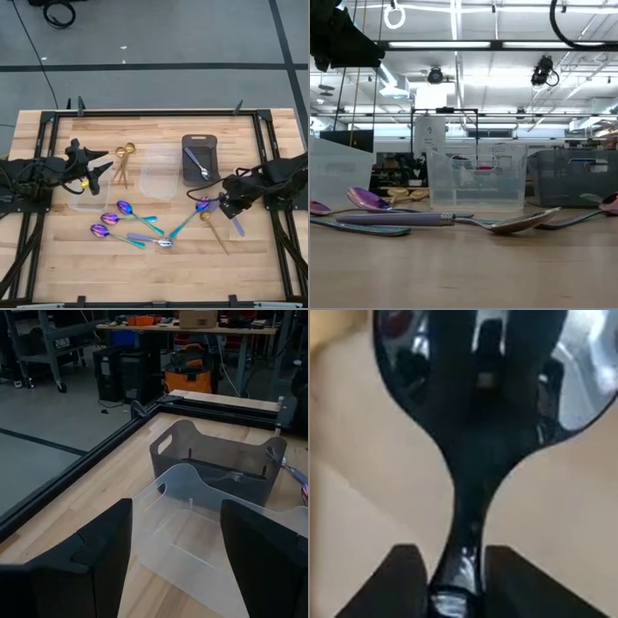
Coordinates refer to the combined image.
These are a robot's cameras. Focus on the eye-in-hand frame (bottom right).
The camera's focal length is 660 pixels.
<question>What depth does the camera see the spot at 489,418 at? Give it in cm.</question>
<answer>About 9.3 cm</answer>
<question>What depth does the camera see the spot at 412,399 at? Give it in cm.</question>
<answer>About 9.3 cm</answer>
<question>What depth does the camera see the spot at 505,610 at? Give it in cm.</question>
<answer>About 9.0 cm</answer>
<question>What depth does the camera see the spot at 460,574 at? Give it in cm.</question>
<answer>About 10.0 cm</answer>
